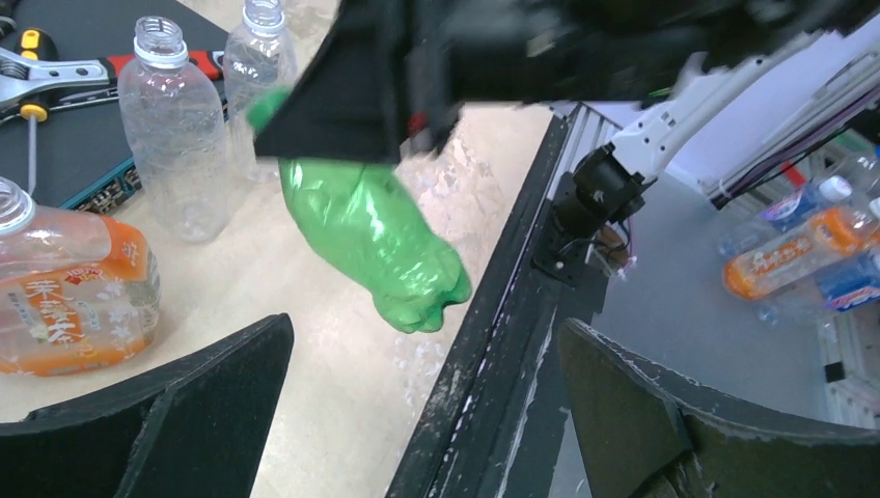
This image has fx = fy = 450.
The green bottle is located 118 mm from the end effector's fingertips.
